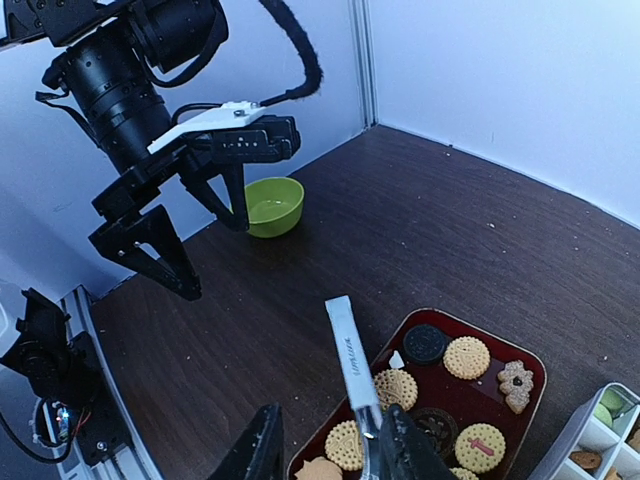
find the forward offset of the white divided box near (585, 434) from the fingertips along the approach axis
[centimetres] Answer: Roughly 5.5 centimetres
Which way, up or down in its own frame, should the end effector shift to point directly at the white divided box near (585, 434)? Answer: Down
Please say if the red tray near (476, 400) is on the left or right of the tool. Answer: Right
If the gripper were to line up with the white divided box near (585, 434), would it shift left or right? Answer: Right
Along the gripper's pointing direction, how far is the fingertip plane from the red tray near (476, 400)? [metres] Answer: Roughly 0.133 metres
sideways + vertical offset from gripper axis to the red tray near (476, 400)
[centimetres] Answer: Right by 14.5 centimetres, down by 17.2 centimetres
